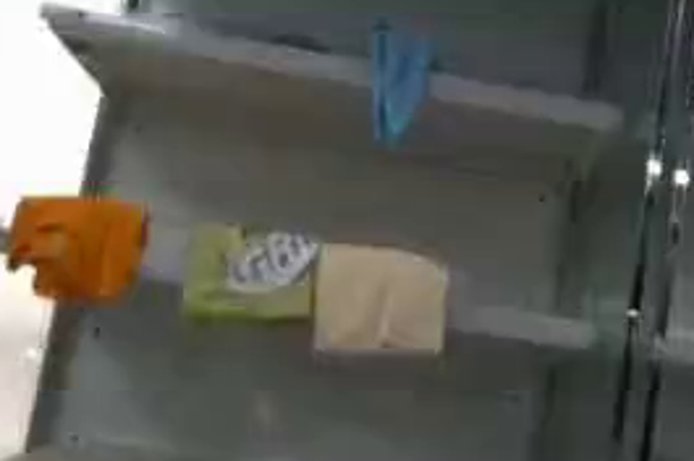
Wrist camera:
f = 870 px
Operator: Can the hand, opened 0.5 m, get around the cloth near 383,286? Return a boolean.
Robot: true
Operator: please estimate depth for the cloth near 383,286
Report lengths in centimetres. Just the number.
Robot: 126.5
